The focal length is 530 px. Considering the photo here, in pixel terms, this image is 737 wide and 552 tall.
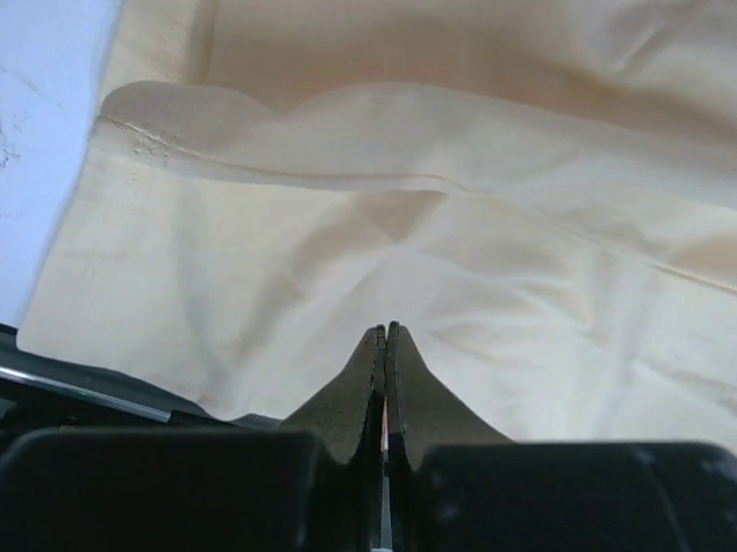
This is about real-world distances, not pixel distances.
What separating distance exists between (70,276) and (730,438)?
0.366 m

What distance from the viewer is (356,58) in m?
0.155

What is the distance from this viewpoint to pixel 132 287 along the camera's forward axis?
232 millimetres

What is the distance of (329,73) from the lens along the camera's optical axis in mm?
159

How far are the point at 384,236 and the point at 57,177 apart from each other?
0.391 feet

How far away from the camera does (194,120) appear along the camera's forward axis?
124 mm

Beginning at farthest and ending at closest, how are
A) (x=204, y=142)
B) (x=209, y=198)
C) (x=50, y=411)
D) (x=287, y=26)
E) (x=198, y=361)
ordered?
(x=50, y=411) > (x=198, y=361) > (x=209, y=198) > (x=287, y=26) > (x=204, y=142)

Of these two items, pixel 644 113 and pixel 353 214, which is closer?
pixel 644 113

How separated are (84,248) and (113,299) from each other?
0.102 ft

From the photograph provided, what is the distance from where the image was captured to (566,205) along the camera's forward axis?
0.614 feet

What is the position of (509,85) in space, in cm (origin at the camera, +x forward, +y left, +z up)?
(15.8, -4.3, 5.8)

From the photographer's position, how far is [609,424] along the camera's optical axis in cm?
30.0

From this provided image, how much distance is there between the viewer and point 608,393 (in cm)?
27.7

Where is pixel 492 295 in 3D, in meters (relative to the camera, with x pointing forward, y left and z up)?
(0.223, -0.053, -0.008)

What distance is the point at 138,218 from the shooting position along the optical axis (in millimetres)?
203

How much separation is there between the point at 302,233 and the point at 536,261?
93 mm

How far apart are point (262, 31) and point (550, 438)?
10.73 inches

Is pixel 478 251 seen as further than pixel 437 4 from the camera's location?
Yes

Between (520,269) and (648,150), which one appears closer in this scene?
(648,150)

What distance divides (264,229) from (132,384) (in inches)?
5.71

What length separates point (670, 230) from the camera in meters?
0.193

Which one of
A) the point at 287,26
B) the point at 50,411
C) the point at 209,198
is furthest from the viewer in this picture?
the point at 50,411

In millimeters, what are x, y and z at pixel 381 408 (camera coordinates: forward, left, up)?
(91, -2, -23)
